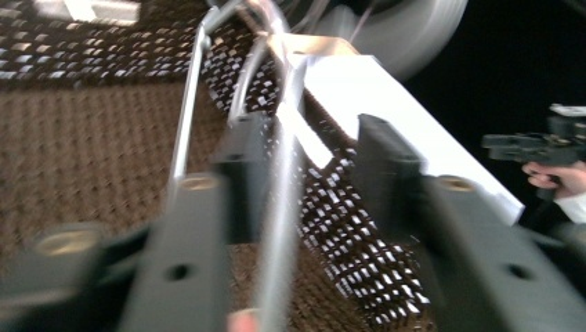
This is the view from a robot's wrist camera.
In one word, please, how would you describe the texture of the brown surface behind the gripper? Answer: Woven
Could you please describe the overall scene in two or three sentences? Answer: The view looks past two dark, blurry gripper jaws toward a brown container-like surface with small openings in part of it. A flat white item lies toward the upper right, and a hand holding a dark device is visible at the right edge against a black background.
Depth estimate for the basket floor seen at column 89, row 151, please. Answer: Looks like 26.3 cm.
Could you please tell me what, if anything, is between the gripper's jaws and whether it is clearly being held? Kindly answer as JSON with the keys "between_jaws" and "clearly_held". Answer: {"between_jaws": "a pale, blurry tube-like strand", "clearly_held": false}
